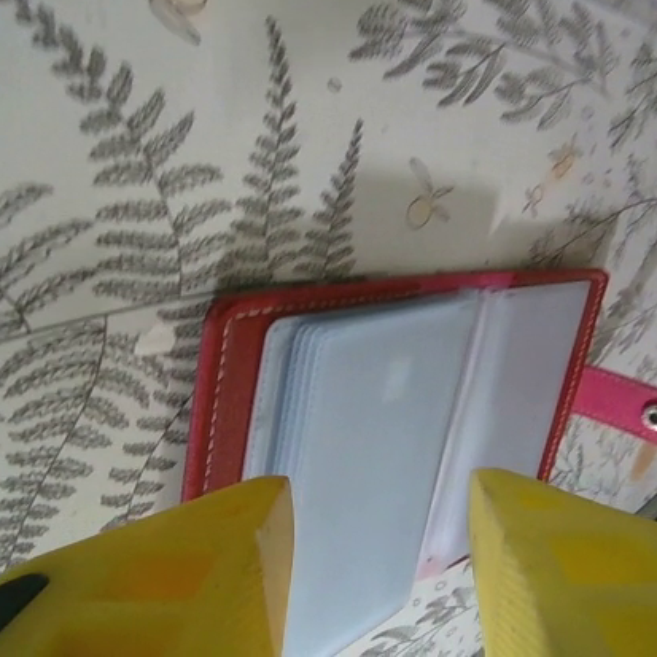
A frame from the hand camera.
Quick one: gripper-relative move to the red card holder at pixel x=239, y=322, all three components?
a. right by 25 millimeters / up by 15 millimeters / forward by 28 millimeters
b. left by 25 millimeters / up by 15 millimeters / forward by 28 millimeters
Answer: b
